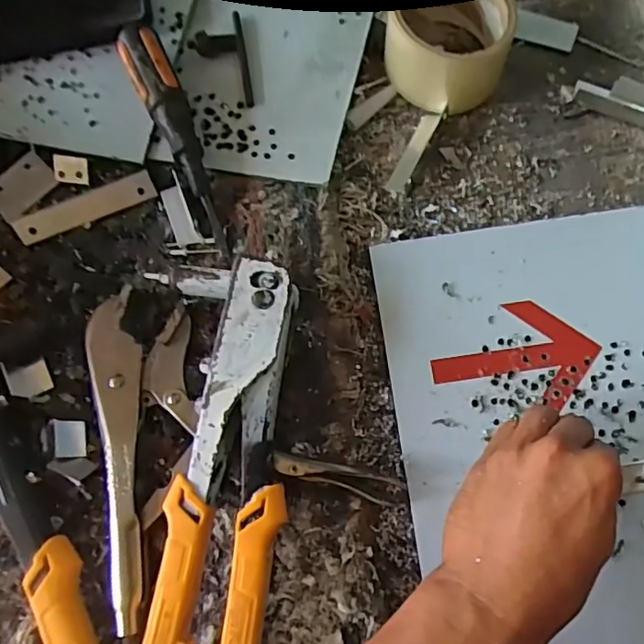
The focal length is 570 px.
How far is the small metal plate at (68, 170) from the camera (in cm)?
38.8
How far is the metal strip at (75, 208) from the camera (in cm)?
38.7
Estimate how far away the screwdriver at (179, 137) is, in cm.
37.9
